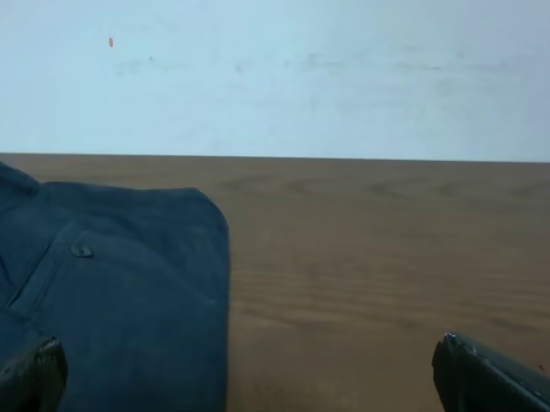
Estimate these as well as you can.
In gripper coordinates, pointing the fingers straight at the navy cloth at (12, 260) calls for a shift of 15.2 cm left and 6.1 cm down.
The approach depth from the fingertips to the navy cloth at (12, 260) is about 13.8 cm.
